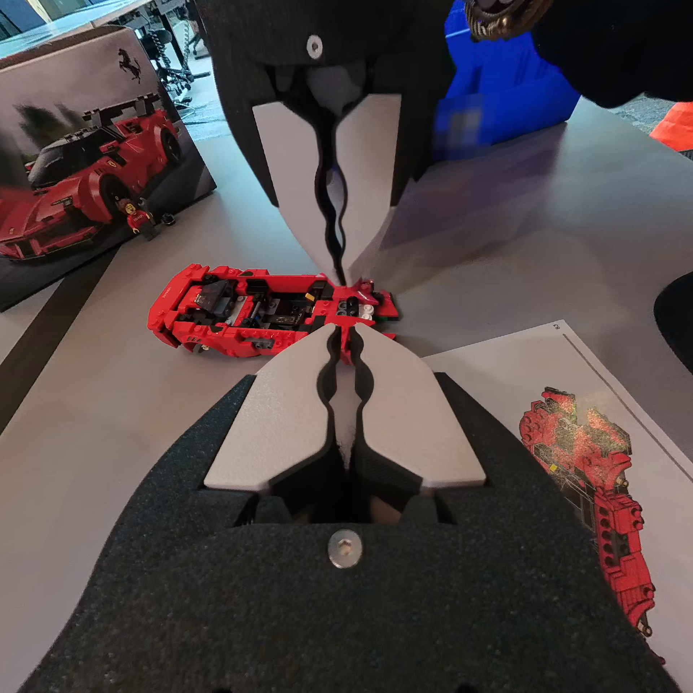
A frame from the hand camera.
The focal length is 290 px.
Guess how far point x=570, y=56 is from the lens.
About 17.1 cm.
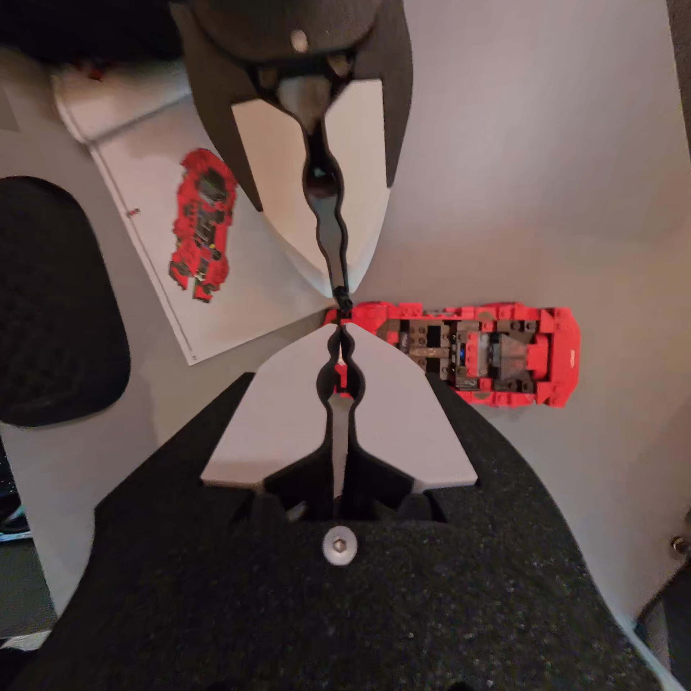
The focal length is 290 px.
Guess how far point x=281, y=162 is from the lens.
About 12.9 cm.
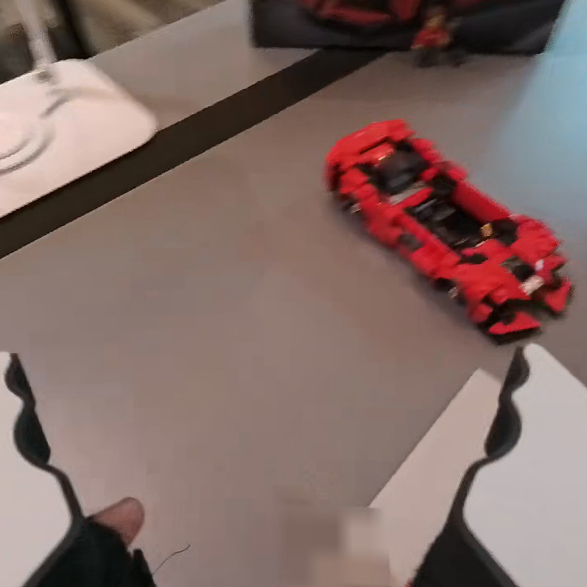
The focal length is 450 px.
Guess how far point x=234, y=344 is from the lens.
About 26.1 cm.
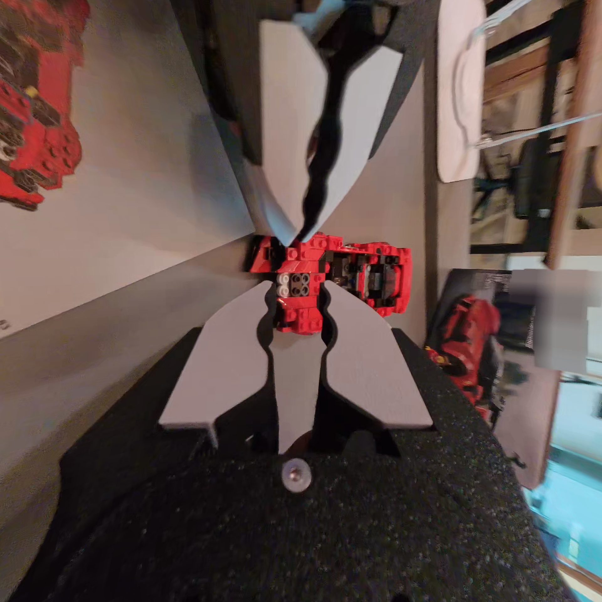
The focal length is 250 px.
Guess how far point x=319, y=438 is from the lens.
About 22.8 cm.
